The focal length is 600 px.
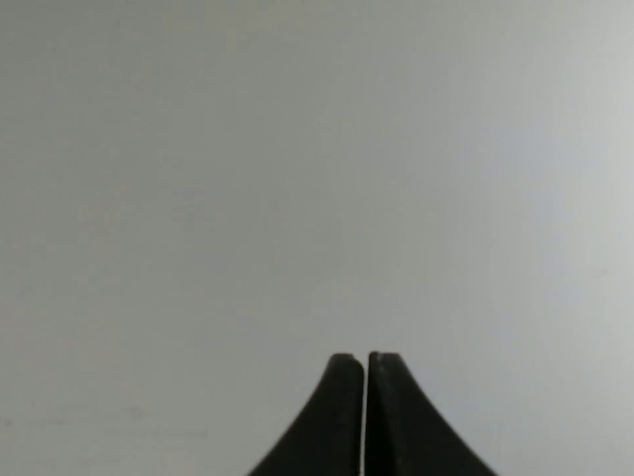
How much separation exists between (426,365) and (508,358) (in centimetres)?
6.8

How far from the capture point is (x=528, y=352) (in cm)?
47.8

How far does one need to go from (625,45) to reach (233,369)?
41.8cm

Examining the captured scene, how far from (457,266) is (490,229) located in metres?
0.041

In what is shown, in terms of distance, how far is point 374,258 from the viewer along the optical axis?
1.572 feet

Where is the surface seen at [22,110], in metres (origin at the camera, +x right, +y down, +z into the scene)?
(-0.230, -0.100, 0.487)

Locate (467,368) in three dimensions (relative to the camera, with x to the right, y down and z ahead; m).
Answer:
(0.123, 0.107, 0.480)

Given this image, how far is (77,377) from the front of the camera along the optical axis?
1.583 feet

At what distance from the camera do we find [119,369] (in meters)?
0.482

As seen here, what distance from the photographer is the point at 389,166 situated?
1.579 ft

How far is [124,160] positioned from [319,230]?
6.43 inches

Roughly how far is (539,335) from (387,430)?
0.431 m

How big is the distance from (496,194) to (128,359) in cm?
32.3

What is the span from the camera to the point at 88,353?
1.582ft

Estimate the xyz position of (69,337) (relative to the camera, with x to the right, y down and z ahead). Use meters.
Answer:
(-0.193, 0.078, 0.482)

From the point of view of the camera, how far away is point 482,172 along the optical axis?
0.480 meters

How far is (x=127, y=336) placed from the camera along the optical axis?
19.02 inches

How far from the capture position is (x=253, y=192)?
482 millimetres
